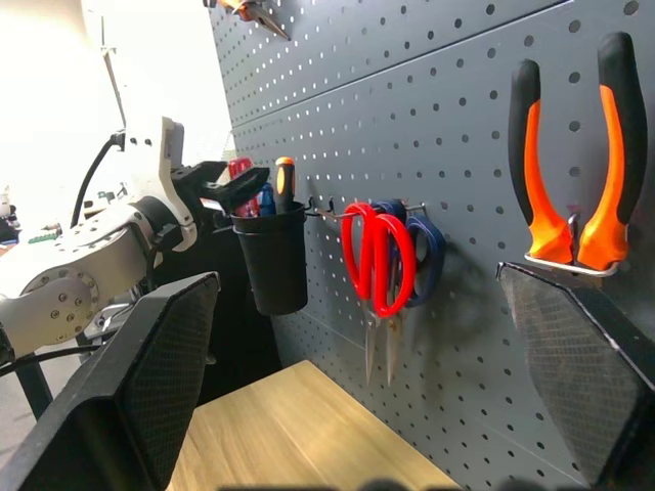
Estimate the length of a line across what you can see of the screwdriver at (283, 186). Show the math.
True size ≈ 6.6 cm
Endpoints: (283, 213), (285, 157)
Size in pixels = √((285 − 283)² + (213 − 157)²) = 56 px
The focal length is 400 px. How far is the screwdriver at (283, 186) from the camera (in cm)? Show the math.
Depth = focal length × true size / size in pixels = 400 × 6.6 / 56 = 47.1 cm
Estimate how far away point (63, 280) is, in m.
0.26
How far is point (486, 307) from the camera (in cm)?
29.2
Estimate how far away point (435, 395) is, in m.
0.39
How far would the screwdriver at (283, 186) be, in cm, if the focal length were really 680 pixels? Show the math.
Depth = focal length × true size / size in pixels = 680 × 6.6 / 56 = 80.1 cm
